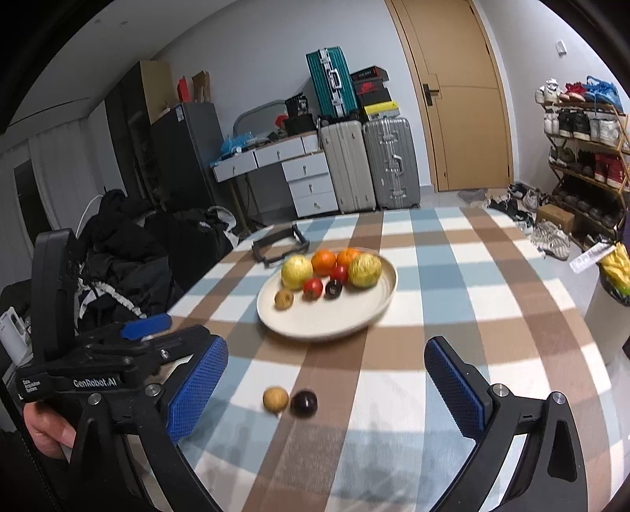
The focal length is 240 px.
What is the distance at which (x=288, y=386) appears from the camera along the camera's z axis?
0.227 m

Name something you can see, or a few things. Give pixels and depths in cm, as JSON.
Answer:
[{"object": "checked counter", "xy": [453, 299], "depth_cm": 27.4}]

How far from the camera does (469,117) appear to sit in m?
1.589

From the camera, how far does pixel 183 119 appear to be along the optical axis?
1.501 meters

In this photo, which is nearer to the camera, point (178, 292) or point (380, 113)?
point (178, 292)

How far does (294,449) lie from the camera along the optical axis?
6.53 inches

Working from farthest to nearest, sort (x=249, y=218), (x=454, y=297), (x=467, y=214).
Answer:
(x=249, y=218) → (x=467, y=214) → (x=454, y=297)

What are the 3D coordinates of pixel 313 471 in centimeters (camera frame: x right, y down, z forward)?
(-1.1, 15.9, 14.5)

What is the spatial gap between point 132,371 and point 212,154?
231.5cm

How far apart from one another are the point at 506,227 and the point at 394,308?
13.11 inches

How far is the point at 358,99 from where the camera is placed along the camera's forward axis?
4.785 ft

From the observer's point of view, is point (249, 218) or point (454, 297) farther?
point (249, 218)

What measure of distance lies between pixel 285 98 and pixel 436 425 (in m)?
2.412

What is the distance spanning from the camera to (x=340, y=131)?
1.502 meters

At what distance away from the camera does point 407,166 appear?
1543 millimetres

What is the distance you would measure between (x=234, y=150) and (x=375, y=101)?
1223 mm

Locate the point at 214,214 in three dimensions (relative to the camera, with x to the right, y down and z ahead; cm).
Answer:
(-55.2, -28.4, 107.4)

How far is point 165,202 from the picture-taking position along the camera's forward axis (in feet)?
6.897
